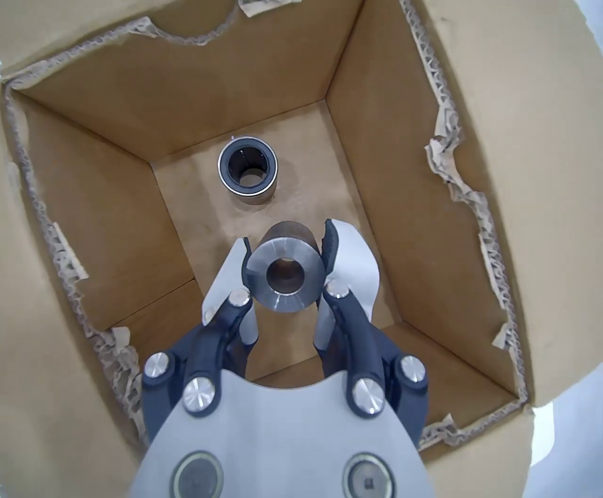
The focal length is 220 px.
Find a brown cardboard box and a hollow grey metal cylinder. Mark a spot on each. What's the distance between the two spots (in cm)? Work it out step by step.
Brown cardboard box: pixel (530, 177), depth ≈ 11.5 cm
Hollow grey metal cylinder: pixel (248, 165), depth ≈ 23.9 cm
Difference across the image ≈ 18.9 cm
Depth difference = 23.9 - 11.5 = 12.4 cm
Total distance = √(difference across the image² + depth difference²) = √(18.9² + 12.4²) = 22.6 cm
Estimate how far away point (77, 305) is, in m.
0.111
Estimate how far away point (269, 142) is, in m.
0.258
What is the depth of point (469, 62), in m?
0.111
